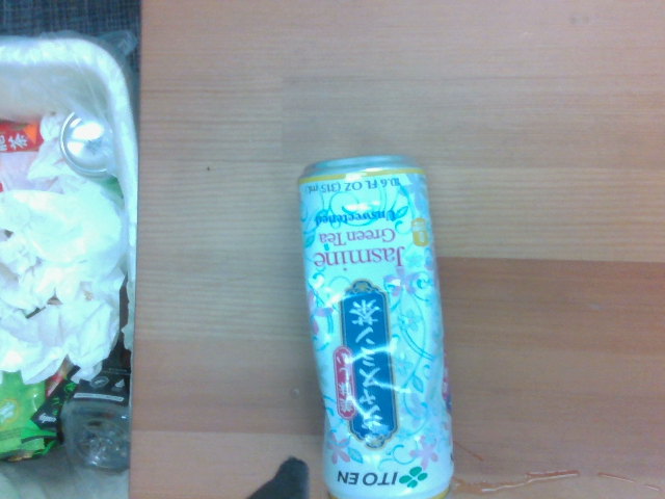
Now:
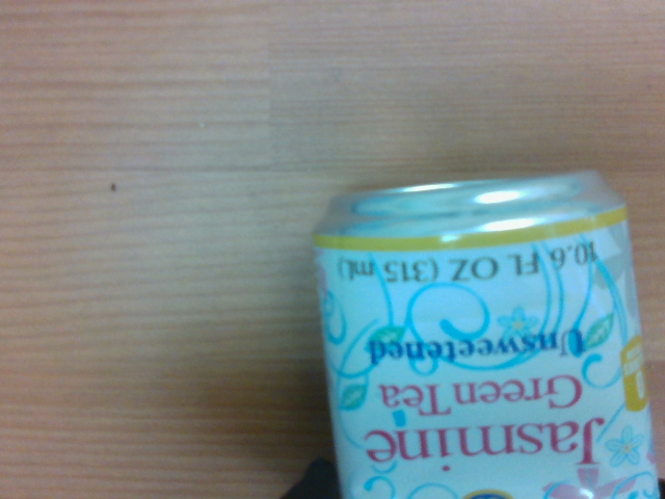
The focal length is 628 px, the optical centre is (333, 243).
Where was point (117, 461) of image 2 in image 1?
[203, 299]
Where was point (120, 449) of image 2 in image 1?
[204, 294]
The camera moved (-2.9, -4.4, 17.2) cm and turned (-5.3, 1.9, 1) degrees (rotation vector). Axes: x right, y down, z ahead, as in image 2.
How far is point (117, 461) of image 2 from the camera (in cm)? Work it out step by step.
Match in image 1: (203, 299)
Lens distortion: small
With the camera's turn undone = (203, 299) rotated by (5.3, -1.9, -1) degrees = (182, 243)
Shift in y = 243 - 461 = -218 px
Pixels from centre = 243 - 243 = 0 px
Depth = (focal length * move down - pixels from centre * move ahead) / shift = (628 * (-4.4) - 0 * 17.2) / (-218) = (-2763.2 - 0) / (-218) = -2763.2 / (-218) = 12.7 cm
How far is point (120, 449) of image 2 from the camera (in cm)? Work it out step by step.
Match in image 1: (204, 294)
Lens distortion: small
With the camera's turn undone = (204, 294) rotated by (5.3, -1.9, -1) degrees = (183, 238)
Shift in y = 238 - 449 = -211 px
Pixels from centre = 238 - 243 = -5 px
Depth = (focal length * move down - pixels from centre * move ahead) / shift = (628 * (-4.4) - (-5) * 17.2) / (-211) = (-2763.2 - (-86)) / (-211) = -2677.2 / (-211) = 12.7 cm
